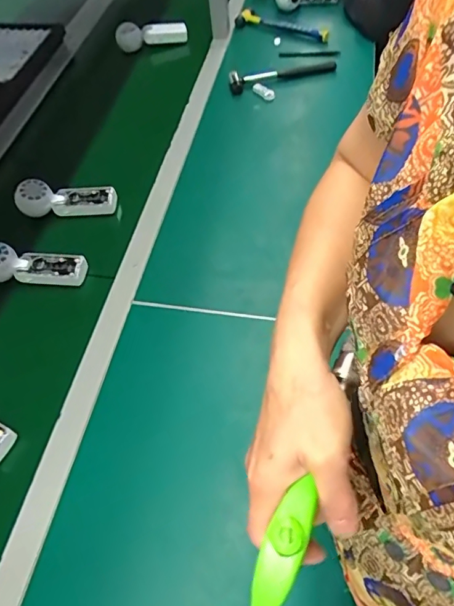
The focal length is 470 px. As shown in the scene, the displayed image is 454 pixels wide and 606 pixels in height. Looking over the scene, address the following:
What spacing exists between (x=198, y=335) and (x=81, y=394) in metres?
0.181

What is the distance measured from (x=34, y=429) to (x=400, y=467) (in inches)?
21.27

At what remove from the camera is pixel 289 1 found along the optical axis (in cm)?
120.5

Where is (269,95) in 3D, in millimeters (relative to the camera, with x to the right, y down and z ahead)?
(92, -449, 1005)

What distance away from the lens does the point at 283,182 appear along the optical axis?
92.7 centimetres

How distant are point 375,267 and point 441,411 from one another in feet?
0.258

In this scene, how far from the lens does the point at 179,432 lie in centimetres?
60.4

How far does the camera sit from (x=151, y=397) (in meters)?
0.638

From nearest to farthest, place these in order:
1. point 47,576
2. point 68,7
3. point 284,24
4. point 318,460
1. point 318,460
2. point 47,576
3. point 284,24
4. point 68,7

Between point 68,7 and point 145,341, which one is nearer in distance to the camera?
point 145,341

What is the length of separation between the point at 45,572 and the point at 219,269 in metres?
0.466

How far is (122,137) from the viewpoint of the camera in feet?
4.065

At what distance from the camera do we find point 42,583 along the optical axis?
1.689 ft

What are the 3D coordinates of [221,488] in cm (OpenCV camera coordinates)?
(-0.7, 22.4, 57.3)

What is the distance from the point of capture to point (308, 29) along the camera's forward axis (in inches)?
45.49

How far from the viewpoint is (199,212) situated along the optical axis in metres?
0.848

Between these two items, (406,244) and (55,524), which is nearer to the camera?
(406,244)

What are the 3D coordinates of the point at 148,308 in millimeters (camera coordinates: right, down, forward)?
(-120, 8, 717)

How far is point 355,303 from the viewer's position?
0.262m

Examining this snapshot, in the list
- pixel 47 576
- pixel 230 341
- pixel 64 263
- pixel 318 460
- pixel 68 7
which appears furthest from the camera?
pixel 68 7

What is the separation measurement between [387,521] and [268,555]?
6.31 inches

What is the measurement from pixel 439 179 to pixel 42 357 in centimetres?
61.5

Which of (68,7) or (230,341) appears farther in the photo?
(68,7)
